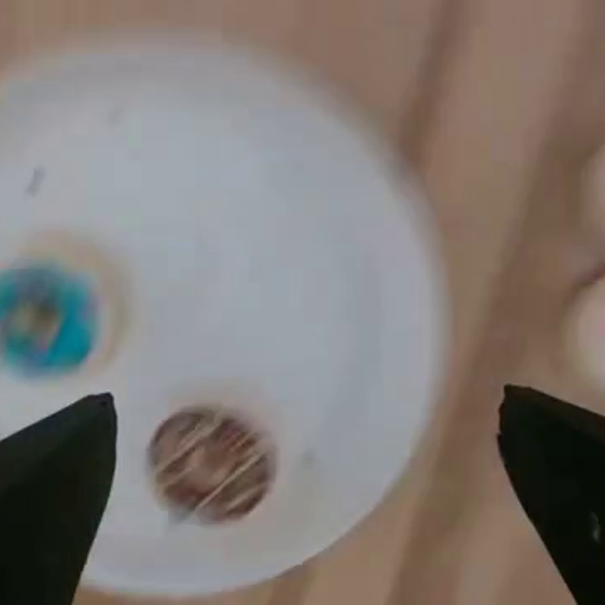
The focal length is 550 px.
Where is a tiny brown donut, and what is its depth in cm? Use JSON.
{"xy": [210, 462], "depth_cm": 20.8}
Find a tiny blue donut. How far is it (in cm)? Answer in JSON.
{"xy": [39, 316], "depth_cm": 20.1}
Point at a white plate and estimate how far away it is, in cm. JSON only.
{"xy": [333, 252], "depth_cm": 19.1}
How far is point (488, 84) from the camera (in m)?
0.18
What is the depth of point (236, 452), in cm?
20.7
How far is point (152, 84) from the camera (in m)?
0.18
